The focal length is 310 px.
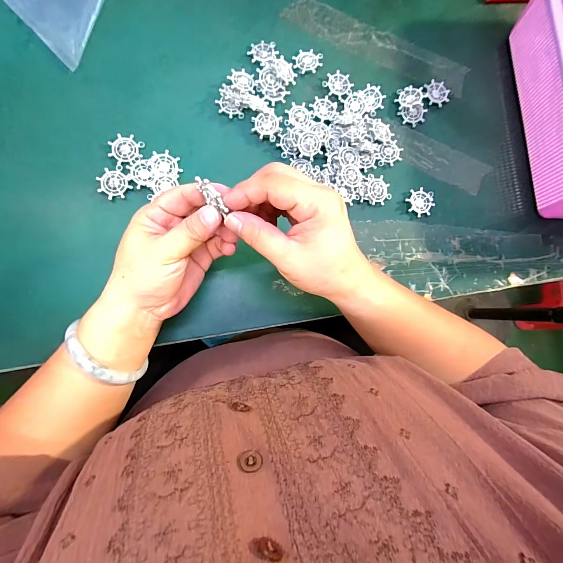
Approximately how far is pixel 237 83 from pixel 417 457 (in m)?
0.373

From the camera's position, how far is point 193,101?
33.4 cm

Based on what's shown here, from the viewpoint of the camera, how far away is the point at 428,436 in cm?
18.5

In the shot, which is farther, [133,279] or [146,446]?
[133,279]

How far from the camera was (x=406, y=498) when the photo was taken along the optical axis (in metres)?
0.158

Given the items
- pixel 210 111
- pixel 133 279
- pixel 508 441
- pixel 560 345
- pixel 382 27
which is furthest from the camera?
pixel 560 345

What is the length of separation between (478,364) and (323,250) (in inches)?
7.06

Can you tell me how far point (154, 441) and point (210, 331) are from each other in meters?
0.129

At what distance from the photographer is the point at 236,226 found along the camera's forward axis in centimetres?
21.9

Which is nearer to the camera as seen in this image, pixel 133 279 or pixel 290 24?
pixel 133 279

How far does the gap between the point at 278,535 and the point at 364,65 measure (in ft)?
1.455

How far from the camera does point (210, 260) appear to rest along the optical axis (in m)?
0.275

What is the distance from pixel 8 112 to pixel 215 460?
0.386 metres

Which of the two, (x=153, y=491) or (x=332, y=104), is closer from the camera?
(x=153, y=491)

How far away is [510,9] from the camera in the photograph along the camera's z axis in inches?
15.35

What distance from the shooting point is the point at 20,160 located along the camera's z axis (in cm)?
30.8

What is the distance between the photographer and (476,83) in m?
0.382

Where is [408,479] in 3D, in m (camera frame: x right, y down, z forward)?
(0.068, 0.105, 0.165)

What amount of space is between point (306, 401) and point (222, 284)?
6.02 inches

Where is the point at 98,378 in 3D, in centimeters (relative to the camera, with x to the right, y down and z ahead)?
(-13.6, 7.2, 23.0)

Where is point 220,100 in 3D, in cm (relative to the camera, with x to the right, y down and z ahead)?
(-6.5, -19.4, 33.3)

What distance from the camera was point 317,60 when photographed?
352 mm

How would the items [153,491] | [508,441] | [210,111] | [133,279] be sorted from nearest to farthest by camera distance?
[153,491]
[508,441]
[133,279]
[210,111]
